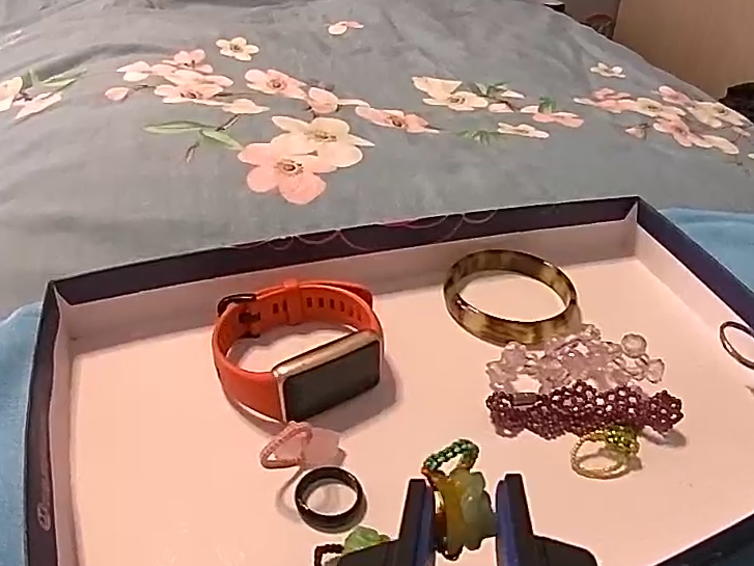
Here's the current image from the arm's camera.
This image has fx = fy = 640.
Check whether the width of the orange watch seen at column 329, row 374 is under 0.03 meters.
no
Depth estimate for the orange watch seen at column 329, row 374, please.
It's roughly 0.222 meters from the lens.
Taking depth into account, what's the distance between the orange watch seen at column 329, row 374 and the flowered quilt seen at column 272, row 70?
0.657 meters
